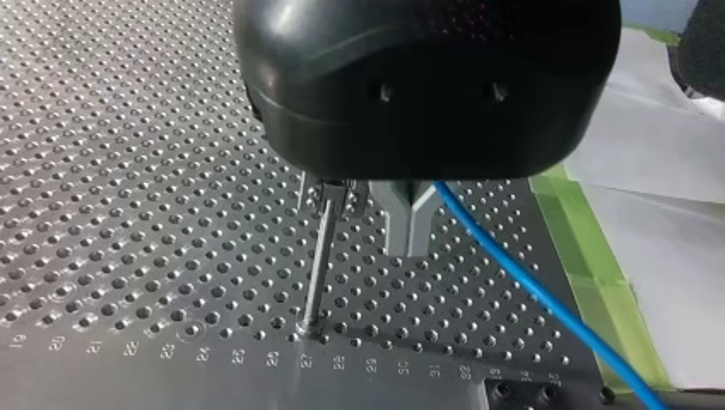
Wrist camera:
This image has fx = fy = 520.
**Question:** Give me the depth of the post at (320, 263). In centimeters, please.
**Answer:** 28.4cm, roughly.

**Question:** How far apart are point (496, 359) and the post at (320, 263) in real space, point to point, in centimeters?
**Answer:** Just about 13.8cm.

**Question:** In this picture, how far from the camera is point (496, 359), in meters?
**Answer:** I'd estimate 0.337m.

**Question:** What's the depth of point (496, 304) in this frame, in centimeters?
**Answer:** Somewhere near 37.1cm.

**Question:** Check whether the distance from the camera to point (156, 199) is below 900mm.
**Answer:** yes

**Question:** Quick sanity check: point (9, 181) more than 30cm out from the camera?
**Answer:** yes

